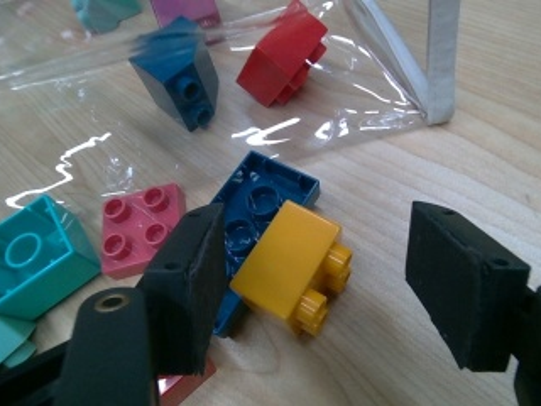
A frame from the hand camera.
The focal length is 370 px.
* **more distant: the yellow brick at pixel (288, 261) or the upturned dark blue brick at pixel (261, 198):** the upturned dark blue brick
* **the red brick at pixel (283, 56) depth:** 5.7 in
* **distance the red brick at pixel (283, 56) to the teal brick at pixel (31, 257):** 4.6 in
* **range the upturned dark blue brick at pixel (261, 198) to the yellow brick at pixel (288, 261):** 1.7 in
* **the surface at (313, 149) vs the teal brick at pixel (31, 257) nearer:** the teal brick at pixel (31, 257)
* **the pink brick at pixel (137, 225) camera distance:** 5.7 in
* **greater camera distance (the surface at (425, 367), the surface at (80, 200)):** the surface at (80, 200)
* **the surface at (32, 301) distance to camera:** 5.2 in
